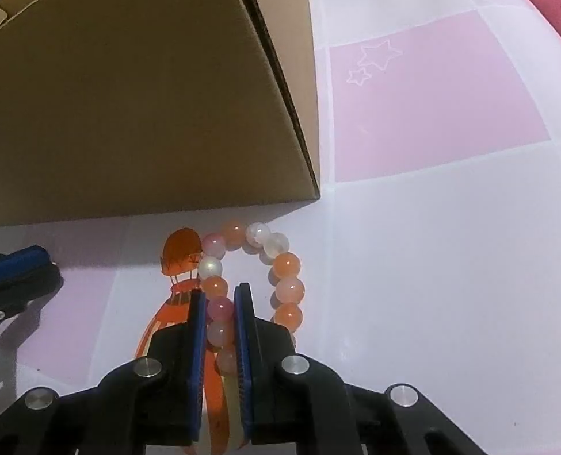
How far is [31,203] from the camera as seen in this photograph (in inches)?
6.23

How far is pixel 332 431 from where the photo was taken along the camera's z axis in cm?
5.8

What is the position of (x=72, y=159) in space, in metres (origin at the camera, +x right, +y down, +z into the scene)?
(-0.081, -0.027, 0.120)

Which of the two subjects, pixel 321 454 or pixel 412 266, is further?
pixel 412 266

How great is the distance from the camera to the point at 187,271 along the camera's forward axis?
0.467ft

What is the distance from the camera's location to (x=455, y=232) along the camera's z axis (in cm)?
11.5

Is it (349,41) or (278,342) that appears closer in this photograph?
(278,342)

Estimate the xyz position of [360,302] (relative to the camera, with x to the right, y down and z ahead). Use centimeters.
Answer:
(2.8, 2.6, 11.8)

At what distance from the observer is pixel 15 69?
0.07 meters

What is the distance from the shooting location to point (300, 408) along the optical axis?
0.07 metres

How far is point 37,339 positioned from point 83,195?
8.1 centimetres

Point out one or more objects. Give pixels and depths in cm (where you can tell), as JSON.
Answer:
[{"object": "table", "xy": [451, 235], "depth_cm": 11.5}, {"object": "bead bracelet", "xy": [281, 265]}]

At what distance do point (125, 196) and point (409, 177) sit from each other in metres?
0.12

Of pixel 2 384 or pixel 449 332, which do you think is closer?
pixel 449 332

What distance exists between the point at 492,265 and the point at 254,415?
0.298ft

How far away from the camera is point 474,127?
0.13 m

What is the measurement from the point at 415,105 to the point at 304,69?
5.5cm

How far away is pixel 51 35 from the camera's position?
6.7 centimetres
